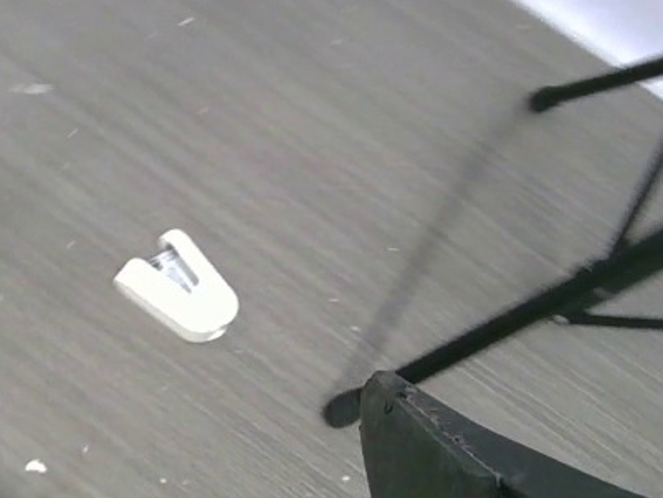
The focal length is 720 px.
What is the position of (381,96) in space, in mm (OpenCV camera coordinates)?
(32, -108, 536)

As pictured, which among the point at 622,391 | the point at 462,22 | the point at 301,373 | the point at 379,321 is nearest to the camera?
the point at 301,373

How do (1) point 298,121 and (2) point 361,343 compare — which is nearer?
(2) point 361,343

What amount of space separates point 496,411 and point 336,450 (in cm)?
10.8

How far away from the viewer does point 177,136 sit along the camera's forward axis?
1.522 feet

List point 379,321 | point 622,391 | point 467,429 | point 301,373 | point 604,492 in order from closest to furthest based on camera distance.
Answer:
point 604,492 → point 467,429 → point 301,373 → point 379,321 → point 622,391

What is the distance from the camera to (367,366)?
1.435 ft

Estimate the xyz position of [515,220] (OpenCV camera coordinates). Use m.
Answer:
(0.121, -0.018, 0.525)

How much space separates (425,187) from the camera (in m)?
0.512

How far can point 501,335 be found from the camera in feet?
1.169

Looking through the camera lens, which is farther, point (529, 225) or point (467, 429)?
point (529, 225)

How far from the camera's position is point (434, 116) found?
54.3 centimetres

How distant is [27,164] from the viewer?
41.8 centimetres

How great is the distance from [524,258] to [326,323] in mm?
154

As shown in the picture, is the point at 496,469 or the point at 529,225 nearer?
the point at 496,469

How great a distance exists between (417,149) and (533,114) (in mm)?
106

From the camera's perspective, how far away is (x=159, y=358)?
0.394 metres

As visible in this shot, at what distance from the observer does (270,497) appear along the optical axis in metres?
0.382

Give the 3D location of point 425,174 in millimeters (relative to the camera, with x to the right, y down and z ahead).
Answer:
(61, -50, 517)

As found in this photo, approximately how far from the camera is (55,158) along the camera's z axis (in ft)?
1.398

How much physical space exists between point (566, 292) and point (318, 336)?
0.491ft

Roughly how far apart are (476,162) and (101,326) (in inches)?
11.42

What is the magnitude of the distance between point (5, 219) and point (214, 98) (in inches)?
6.49
